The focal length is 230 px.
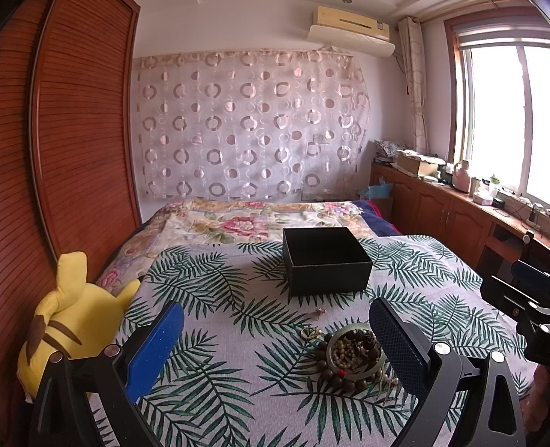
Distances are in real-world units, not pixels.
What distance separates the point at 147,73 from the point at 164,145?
0.797 meters

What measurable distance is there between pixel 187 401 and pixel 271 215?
4.147ft

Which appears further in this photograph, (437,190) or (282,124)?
(282,124)

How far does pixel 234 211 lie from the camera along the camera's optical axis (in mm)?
1451

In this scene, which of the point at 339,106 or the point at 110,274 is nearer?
the point at 110,274

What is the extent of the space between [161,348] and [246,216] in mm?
1335

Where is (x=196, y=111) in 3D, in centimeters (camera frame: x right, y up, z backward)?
(-72.4, 104.5, -186.7)

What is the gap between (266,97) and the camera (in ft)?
6.254

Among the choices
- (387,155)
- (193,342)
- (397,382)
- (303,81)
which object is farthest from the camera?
(387,155)

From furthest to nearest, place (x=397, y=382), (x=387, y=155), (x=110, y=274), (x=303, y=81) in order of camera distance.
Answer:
(x=387, y=155), (x=303, y=81), (x=110, y=274), (x=397, y=382)

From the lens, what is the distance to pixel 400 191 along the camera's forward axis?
1805mm

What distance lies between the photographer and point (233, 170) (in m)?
2.137

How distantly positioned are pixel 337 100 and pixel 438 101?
102.0 cm

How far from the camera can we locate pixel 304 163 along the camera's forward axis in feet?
7.185

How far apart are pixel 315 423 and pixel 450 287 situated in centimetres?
35.4

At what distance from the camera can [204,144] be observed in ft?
6.572

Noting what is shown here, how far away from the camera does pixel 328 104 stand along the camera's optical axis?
6.449 ft

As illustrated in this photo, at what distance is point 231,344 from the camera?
0.256 metres

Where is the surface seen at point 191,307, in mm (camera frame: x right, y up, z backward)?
(-126, -124, -313)

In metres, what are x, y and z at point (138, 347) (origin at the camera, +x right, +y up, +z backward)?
(-0.052, -0.046, -0.066)

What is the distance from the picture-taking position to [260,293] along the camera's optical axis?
0.348 meters

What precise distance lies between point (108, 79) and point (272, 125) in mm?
1507

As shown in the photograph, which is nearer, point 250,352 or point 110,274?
point 250,352
